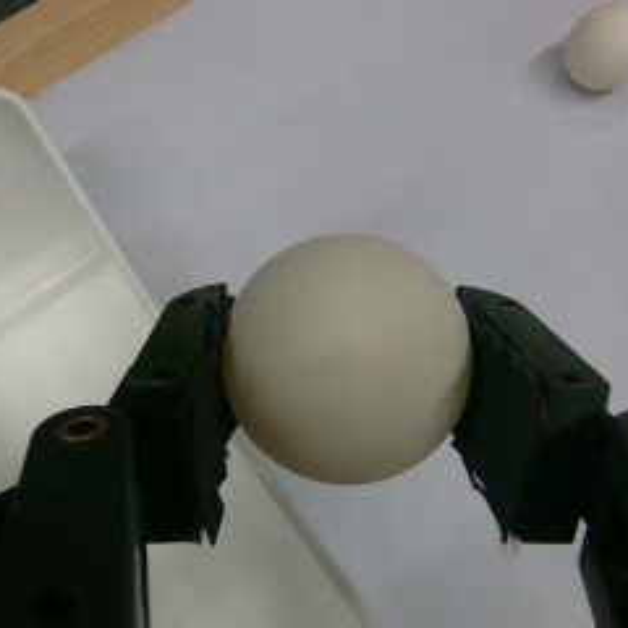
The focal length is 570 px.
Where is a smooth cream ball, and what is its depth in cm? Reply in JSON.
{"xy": [346, 354], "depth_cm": 8.1}
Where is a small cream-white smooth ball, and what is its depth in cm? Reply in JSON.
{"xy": [608, 43], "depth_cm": 26.6}
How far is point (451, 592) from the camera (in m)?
0.219
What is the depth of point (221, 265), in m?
0.279
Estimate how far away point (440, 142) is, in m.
0.293
